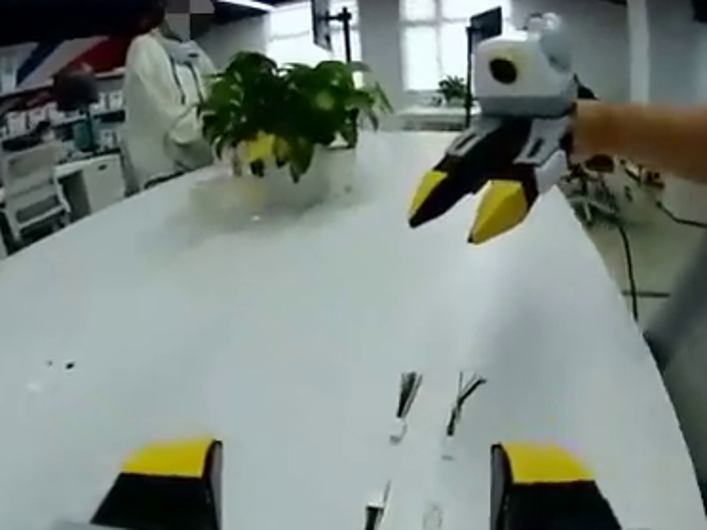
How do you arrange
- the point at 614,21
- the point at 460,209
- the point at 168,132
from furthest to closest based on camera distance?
the point at 614,21, the point at 168,132, the point at 460,209

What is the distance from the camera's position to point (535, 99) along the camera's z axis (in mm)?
267

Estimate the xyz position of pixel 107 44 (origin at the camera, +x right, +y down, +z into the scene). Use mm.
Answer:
(-3813, -3351, 4610)

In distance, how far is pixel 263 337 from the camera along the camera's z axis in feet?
1.32

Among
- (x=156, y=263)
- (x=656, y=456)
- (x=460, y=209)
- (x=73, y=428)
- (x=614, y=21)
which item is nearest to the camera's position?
(x=656, y=456)

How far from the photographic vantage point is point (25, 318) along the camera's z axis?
450 mm

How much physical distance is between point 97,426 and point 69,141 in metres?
4.50

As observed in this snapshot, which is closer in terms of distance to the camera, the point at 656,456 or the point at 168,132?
the point at 656,456

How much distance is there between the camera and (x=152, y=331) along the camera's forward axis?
16.55 inches

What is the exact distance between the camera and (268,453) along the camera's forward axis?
0.27 m

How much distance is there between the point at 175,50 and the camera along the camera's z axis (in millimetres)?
1330

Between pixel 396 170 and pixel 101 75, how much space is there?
5.77 m

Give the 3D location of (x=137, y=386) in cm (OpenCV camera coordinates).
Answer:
(-20.7, 11.6, 33.2)

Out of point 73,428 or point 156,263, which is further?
point 156,263

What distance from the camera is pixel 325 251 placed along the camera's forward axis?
596 millimetres

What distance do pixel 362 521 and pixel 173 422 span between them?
17.6cm

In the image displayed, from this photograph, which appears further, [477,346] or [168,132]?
[168,132]

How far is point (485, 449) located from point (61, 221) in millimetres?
3127

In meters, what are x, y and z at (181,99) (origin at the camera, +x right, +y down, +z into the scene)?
(-0.650, -0.616, 1.317)

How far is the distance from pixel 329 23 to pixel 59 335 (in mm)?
2290

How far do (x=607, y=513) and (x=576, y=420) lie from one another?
0.24 metres

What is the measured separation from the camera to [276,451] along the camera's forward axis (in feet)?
0.88

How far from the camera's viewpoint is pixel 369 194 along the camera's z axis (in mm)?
858
